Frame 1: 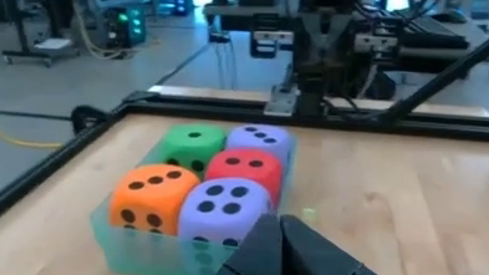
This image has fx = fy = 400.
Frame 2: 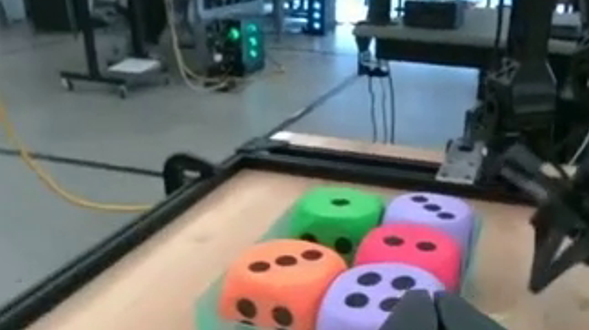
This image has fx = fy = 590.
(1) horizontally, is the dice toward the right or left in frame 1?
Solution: left
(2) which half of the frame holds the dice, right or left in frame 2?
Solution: right
